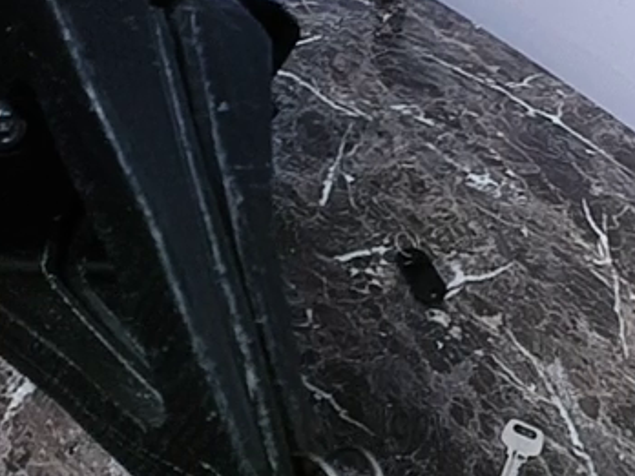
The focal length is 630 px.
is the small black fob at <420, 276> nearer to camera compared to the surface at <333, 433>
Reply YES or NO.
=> NO
